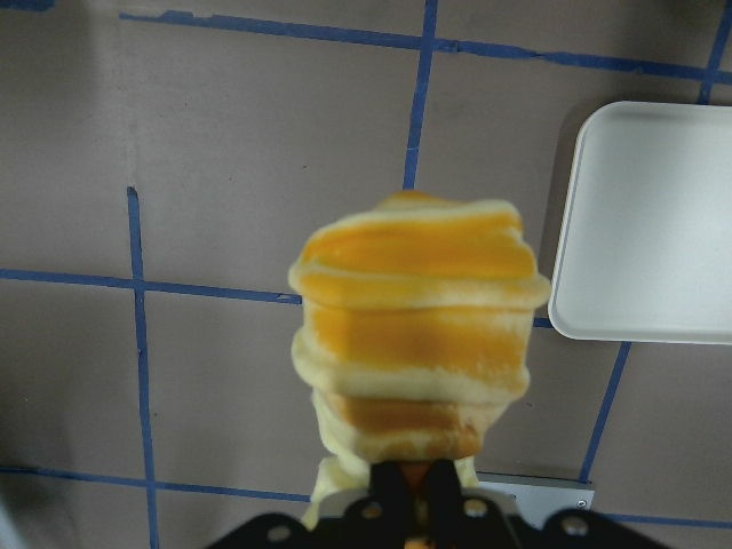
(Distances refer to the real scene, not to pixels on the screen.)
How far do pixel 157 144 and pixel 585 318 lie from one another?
1.402 ft

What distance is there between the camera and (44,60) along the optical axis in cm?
43.6

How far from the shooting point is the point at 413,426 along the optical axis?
0.482 feet

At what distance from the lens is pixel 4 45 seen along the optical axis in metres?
0.432

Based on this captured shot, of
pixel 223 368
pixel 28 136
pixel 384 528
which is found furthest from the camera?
pixel 223 368

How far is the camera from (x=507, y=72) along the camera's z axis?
439 mm

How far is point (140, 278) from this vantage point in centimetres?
50.9

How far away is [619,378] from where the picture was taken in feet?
1.785

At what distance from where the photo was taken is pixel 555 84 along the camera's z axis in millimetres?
442

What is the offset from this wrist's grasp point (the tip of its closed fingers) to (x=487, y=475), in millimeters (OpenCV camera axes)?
(121, 165, 430)

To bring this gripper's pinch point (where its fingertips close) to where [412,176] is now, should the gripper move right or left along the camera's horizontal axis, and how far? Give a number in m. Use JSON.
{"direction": "right", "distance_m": 0.027}

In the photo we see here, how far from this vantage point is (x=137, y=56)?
0.435 metres

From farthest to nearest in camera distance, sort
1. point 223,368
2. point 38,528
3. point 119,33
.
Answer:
point 38,528 > point 223,368 > point 119,33

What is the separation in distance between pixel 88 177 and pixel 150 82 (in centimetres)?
10.4

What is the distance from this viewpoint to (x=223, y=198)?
480mm

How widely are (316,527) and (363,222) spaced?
84 millimetres

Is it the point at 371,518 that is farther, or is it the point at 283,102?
the point at 283,102

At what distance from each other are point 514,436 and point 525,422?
0.021 meters

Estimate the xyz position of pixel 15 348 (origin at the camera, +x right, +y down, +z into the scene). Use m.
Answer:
(-0.359, 0.075, 0.539)

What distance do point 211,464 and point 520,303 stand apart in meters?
0.529

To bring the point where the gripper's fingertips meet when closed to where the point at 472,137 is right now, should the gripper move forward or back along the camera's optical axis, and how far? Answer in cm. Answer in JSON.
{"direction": "forward", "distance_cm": 29.9}

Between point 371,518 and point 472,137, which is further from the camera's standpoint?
point 472,137

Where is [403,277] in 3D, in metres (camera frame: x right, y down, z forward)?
(0.010, 0.001, 0.152)

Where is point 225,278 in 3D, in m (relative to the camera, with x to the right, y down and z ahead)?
(-0.136, 0.004, 0.508)

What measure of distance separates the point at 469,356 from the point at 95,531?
657mm

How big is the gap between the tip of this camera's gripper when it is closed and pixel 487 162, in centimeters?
35.6
